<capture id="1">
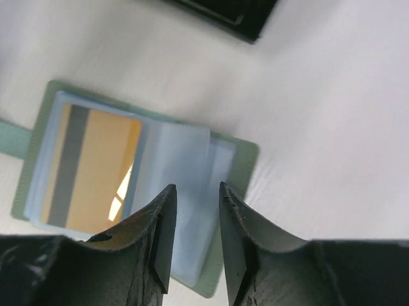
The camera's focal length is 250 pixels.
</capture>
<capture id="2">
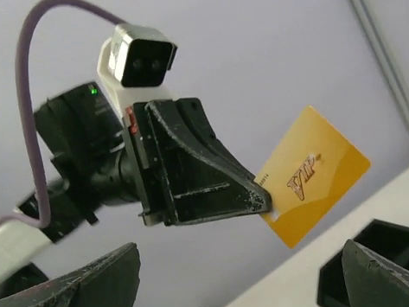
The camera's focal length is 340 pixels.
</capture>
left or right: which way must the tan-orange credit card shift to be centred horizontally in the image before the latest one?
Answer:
right
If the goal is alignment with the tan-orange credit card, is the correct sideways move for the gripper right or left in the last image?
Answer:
right
